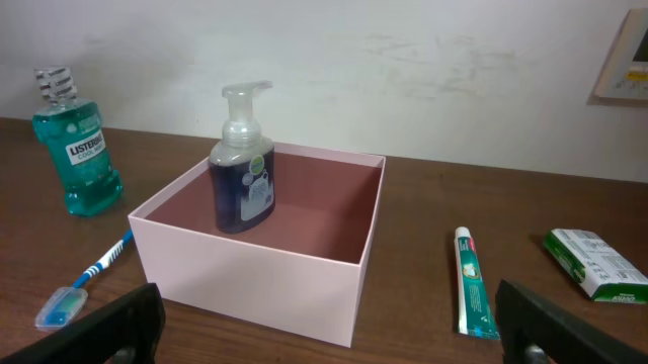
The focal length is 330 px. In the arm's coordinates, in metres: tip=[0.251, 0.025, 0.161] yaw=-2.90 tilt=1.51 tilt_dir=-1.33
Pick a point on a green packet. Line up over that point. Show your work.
Green packet: pixel (609, 277)
Going straight down, the gripper lands: below the picture
Offset right in the picture ≈ 0.285 m
Offset up in the picture ≈ 0.169 m
Picture right, in the arm's axes = (cos(yaw), sin(yaw)) = (cos(-2.90), sin(-2.90)) = (-0.971, -0.239)
Picture up, in the arm's axes = (-sin(yaw), cos(yaw)) = (0.239, -0.971)
Move = offset right * picture right + offset up * picture up = 0.285 * (-0.971, -0.239) + 0.169 * (0.239, -0.971) = (-0.236, -0.232) m
Target = tip + move = (0.251, 0.025) + (-0.236, -0.232) = (0.015, -0.207) m
Length of the move = sqrt((-0.236)^2 + (-0.232)^2) = 0.331 m
Lined up to begin with (within 0.02 m)? 0.331 >= 0.02, so no
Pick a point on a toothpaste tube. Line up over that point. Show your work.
Toothpaste tube: pixel (478, 325)
Going straight down, the gripper lands: below the picture
Offset right in the picture ≈ 0.144 m
Offset up in the picture ≈ 0.125 m
Picture right, in the arm's axes = (cos(yaw), sin(yaw)) = (cos(-2.90), sin(-2.90)) = (-0.971, -0.239)
Picture up, in the arm's axes = (-sin(yaw), cos(yaw)) = (0.239, -0.971)
Move = offset right * picture right + offset up * picture up = 0.144 * (-0.971, -0.239) + 0.125 * (0.239, -0.971) = (-0.110, -0.156) m
Target = tip + move = (0.251, 0.025) + (-0.110, -0.156) = (0.141, -0.131) m
Length of the move = sqrt((-0.110)^2 + (-0.156)^2) = 0.191 m
Lined up to begin with (within 0.02 m)? 0.191 >= 0.02, so no
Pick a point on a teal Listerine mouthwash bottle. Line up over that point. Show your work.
Teal Listerine mouthwash bottle: pixel (68, 121)
Going straight down, the gripper lands: below the picture
Offset right in the picture ≈ -0.283 m
Offset up in the picture ≈ 0.285 m
Picture right, in the arm's axes = (cos(yaw), sin(yaw)) = (cos(-2.90), sin(-2.90)) = (-0.971, -0.239)
Picture up, in the arm's axes = (-sin(yaw), cos(yaw)) = (0.239, -0.971)
Move = offset right * picture right + offset up * picture up = -0.283 * (-0.971, -0.239) + 0.285 * (0.239, -0.971) = (0.343, -0.209) m
Target = tip + move = (0.251, 0.025) + (0.343, -0.209) = (0.594, -0.184) m
Length of the move = sqrt(0.343^2 + (-0.209)^2) = 0.402 m
Lined up to begin with (within 0.02 m)? 0.402 >= 0.02, so no
